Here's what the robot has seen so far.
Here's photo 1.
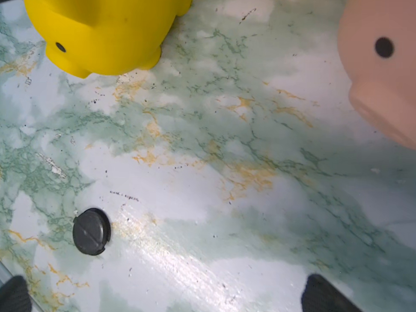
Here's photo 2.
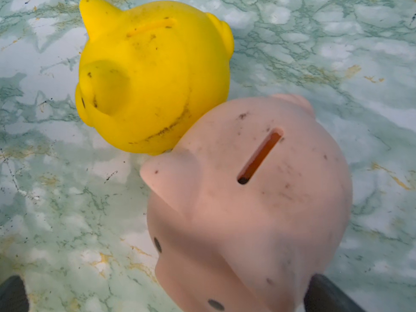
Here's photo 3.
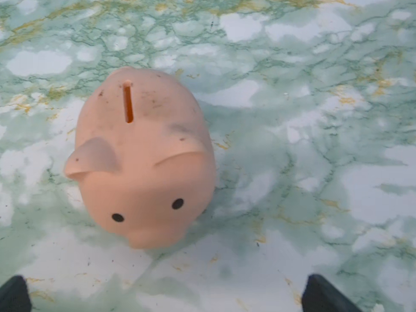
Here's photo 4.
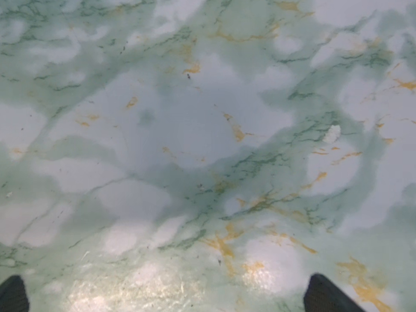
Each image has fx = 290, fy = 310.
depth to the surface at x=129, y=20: 155 mm
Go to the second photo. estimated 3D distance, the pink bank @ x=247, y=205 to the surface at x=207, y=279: 36 mm
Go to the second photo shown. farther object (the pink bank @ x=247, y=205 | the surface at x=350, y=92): The surface at x=350, y=92
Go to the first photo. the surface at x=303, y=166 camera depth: 197 mm
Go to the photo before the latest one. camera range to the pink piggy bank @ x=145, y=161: 159 mm
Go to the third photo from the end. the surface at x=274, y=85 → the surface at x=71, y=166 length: 196 mm
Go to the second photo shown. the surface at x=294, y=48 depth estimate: 276 mm
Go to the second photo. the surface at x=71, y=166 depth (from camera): 250 mm
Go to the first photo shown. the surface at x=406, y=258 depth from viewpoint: 182 mm
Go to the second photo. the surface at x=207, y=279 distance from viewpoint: 133 mm
